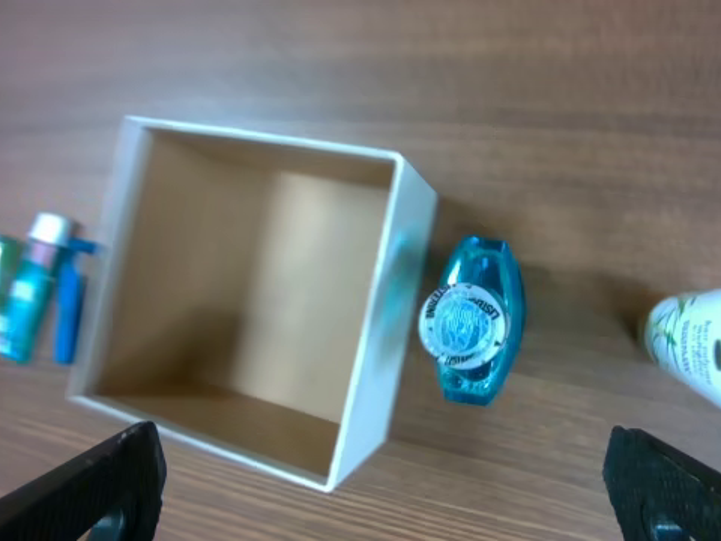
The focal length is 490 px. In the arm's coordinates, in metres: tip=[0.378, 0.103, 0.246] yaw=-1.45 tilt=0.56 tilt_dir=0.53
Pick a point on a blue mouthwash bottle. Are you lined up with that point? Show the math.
Blue mouthwash bottle: pixel (472, 310)
Going straight down, the gripper lands at: (465, 372)
Error right in the picture ≈ 0.007 m
Error up in the picture ≈ 0.027 m
Picture right, in the arm's axes = (cos(yaw), sin(yaw)) = (cos(-1.45), sin(-1.45)) = (0.121, -0.993)
Picture up, in the arm's axes = (-sin(yaw), cos(yaw)) = (0.993, 0.121)
Move = error right × picture right + error up × picture up = 0.007 × (0.121, -0.993) + 0.027 × (0.993, 0.121) = (0.028, -0.004) m
Target = tip + move = (0.378, 0.103) + (0.028, -0.004) = (0.406, 0.099) m
Length of the move = √(0.028² + (-0.004)²) = 0.028 m
Lined up (within 0.02 m)? 0.028 ≥ 0.02, so no
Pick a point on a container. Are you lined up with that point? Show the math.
Container: pixel (256, 280)
Going straight down, the gripper lands at: (465, 372)
Error right in the picture ≈ -0.183 m
Error up in the picture ≈ 0.051 m
Picture right, in the arm's axes = (cos(yaw), sin(yaw)) = (cos(-1.45), sin(-1.45)) = (0.121, -0.993)
Picture up, in the arm's axes = (-sin(yaw), cos(yaw)) = (0.993, 0.121)
Move = error right × picture right + error up × picture up = -0.183 × (0.121, -0.993) + 0.051 × (0.993, 0.121) = (0.028, 0.188) m
Target = tip + move = (0.378, 0.103) + (0.028, 0.188) = (0.406, 0.291) m
Length of the move = √(0.028² + 0.188²) = 0.190 m
Lined up (within 0.02 m)? 0.190 ≥ 0.02, so no
